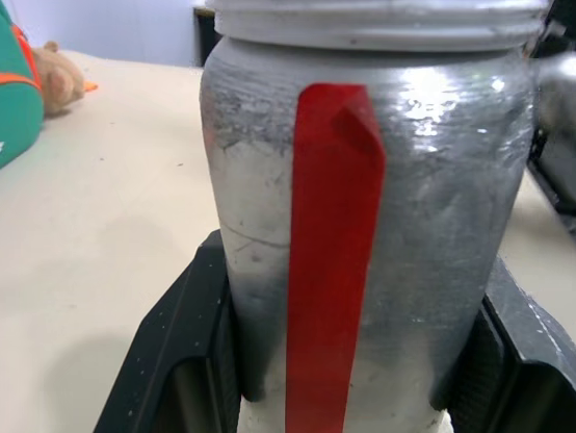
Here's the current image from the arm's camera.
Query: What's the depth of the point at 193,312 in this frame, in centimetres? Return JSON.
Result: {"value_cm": 6.4}
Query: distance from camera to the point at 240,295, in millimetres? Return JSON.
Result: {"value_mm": 65}
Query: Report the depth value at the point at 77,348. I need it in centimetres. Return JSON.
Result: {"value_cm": 23.2}
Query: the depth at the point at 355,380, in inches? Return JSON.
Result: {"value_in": 2.5}
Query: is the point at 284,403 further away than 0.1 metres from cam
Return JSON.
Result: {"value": false}
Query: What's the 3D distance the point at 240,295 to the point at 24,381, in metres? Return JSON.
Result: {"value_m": 0.210}
